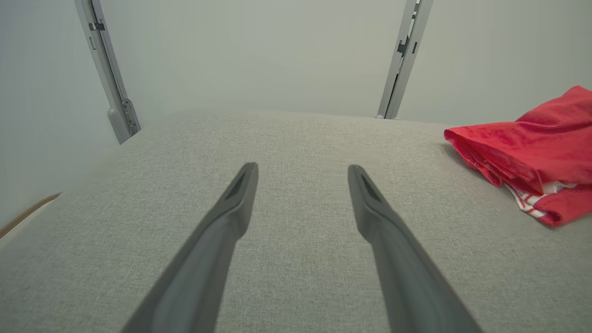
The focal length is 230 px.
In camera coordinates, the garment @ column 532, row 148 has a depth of 11.8in.
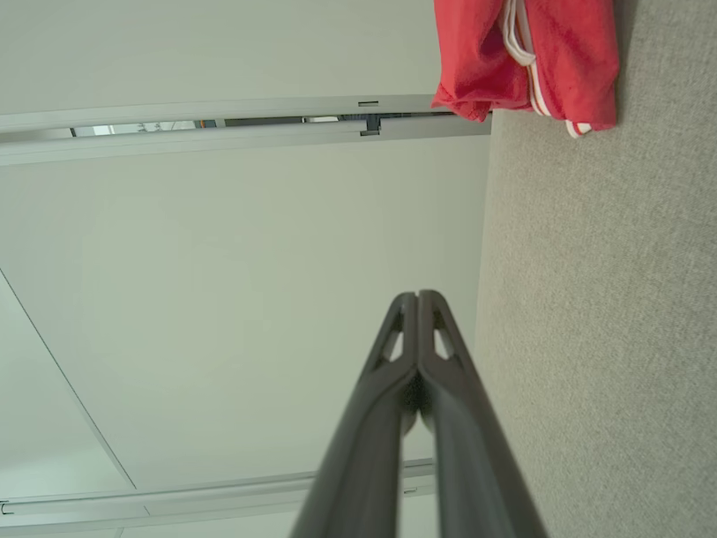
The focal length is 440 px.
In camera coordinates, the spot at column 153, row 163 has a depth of 25.0in.
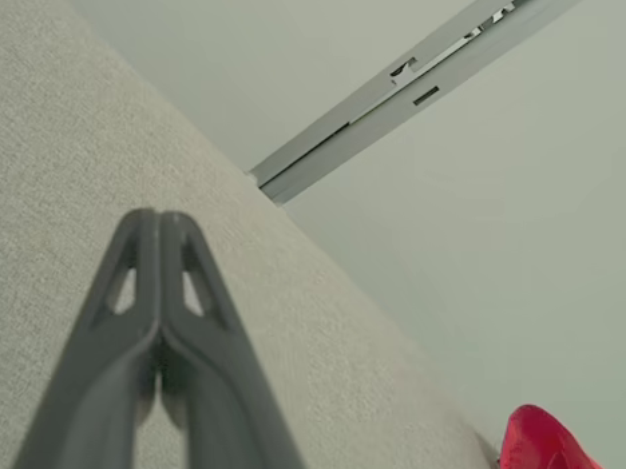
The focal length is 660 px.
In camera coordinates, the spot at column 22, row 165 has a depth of 11.2in.
